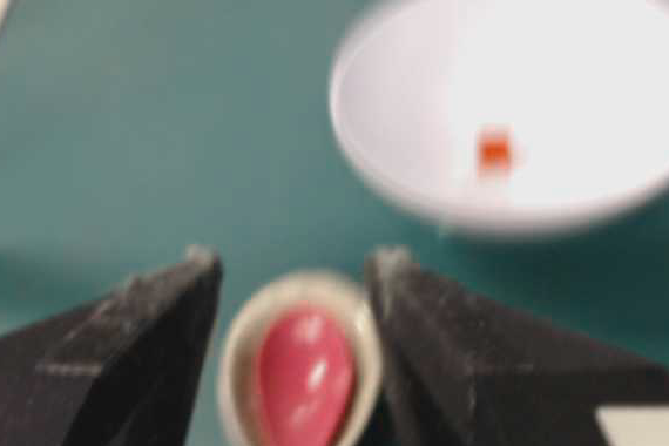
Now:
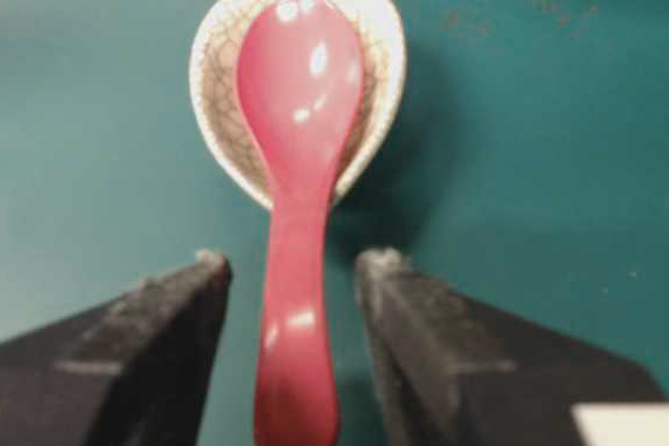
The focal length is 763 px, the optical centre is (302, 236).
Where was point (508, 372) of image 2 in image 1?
on the gripper
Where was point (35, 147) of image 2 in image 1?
hidden
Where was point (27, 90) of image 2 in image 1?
hidden
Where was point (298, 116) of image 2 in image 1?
[298, 416]
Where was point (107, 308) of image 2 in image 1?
on the gripper
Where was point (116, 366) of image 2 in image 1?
on the gripper
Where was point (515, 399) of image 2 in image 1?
on the gripper
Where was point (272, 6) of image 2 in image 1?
[289, 323]
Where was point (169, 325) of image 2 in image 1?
on the gripper
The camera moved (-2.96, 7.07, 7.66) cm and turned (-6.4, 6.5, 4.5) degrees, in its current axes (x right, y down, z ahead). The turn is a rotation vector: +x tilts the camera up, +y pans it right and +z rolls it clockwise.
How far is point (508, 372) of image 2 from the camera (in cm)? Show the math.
Match in image 1: it moves with the camera, so can't triangulate
Estimated depth ≈ 8.4 cm
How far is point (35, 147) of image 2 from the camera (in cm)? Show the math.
Match in image 1: hidden, so can't triangulate
Estimated depth ≈ 25.1 cm
